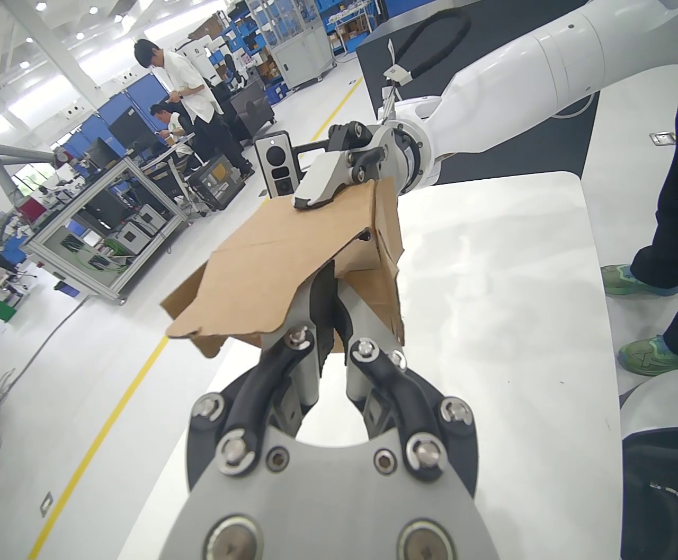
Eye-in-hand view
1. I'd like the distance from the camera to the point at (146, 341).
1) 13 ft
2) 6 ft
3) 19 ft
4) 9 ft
2
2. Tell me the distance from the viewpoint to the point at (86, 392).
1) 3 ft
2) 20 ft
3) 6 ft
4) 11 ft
3
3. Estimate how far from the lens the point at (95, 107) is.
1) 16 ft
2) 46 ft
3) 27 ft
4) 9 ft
1
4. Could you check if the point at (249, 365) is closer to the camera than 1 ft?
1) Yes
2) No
2
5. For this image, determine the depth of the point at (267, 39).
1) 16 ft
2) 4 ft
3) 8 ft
1
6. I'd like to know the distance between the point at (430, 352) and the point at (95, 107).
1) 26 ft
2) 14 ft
1
